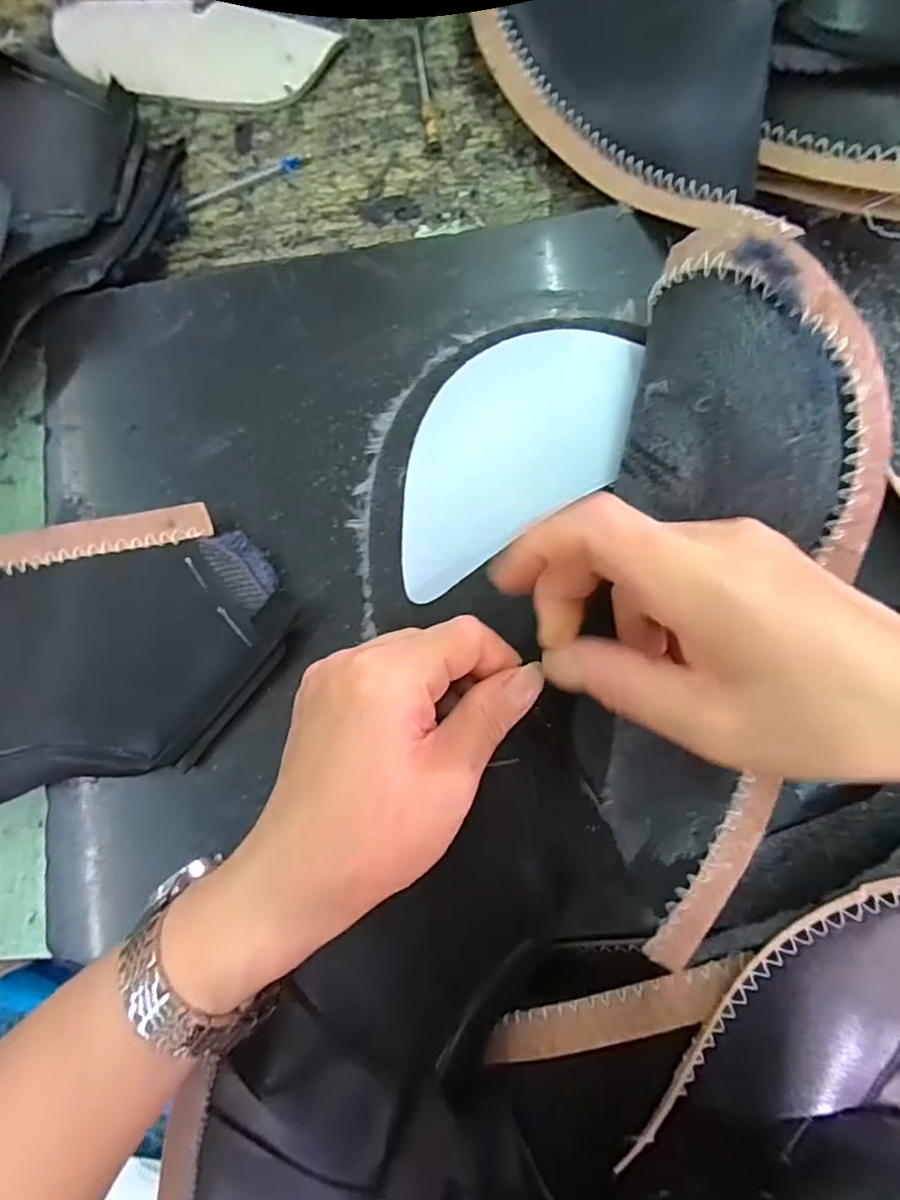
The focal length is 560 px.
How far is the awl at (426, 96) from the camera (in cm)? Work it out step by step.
Endpoints: (415, 23), (435, 153)
Actual size ≈ 6.9 cm
Apparent size = √((435 - 415)² + (153 - 23)²) = 132 px
Depth = focal length × actual size / apparent size = 560 × 6.9 / 132 = 29.3 cm
